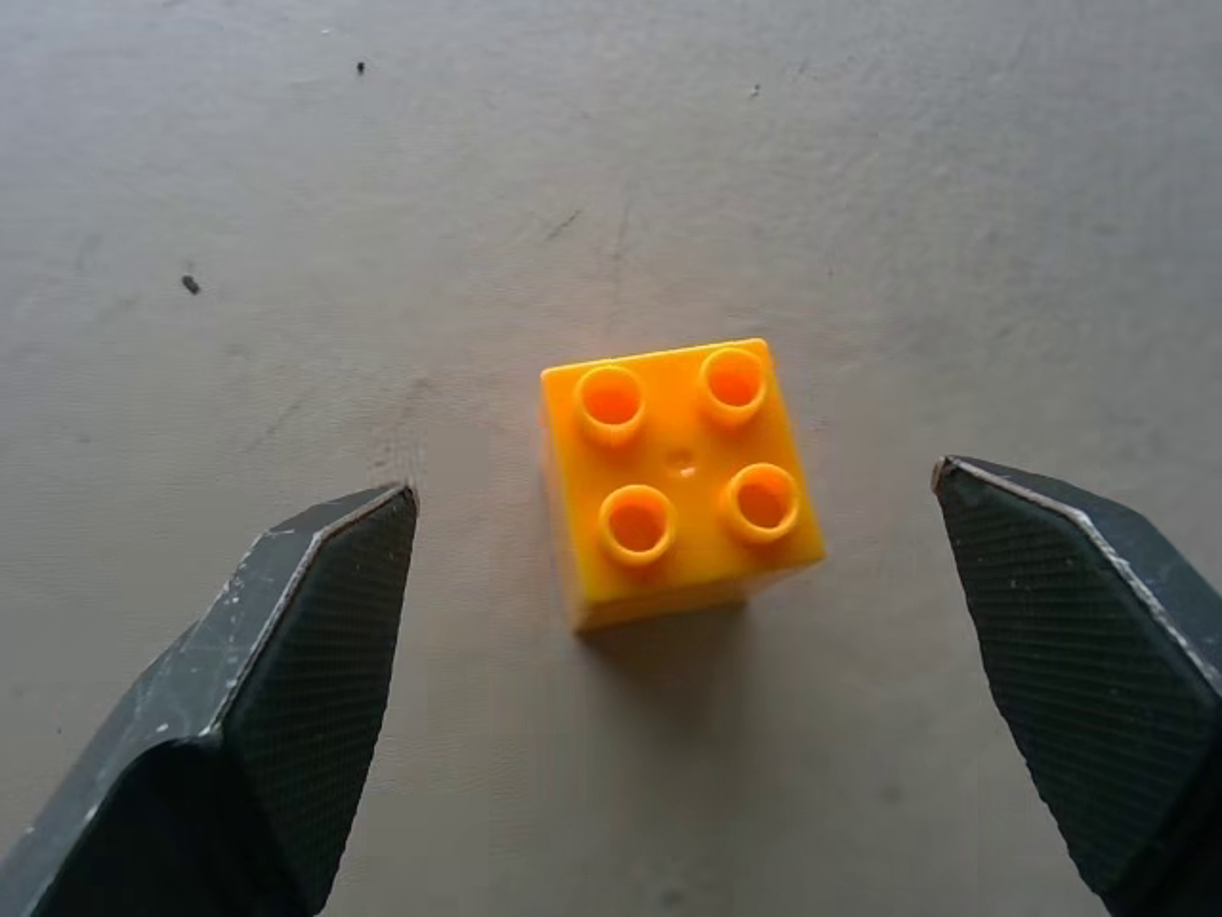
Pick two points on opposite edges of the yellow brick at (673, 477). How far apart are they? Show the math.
Physical span ≈ 3.0 cm
Edges: (559, 502), (796, 452)
Apparent span = √((796 − 559)² + (502 − 452)²) = 242 px
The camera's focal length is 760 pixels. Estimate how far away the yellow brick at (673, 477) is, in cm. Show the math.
Depth = focal length × physical span ÷ apparent span = 760 × 3.0 ÷ 242 = 9.4 cm
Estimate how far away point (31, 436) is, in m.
0.119
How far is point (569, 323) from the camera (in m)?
0.132
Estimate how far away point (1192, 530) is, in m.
0.128
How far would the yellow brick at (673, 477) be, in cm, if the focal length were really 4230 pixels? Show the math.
Depth = focal length × physical span ÷ apparent span = 4230 × 3.0 ÷ 242 = 52.4 cm
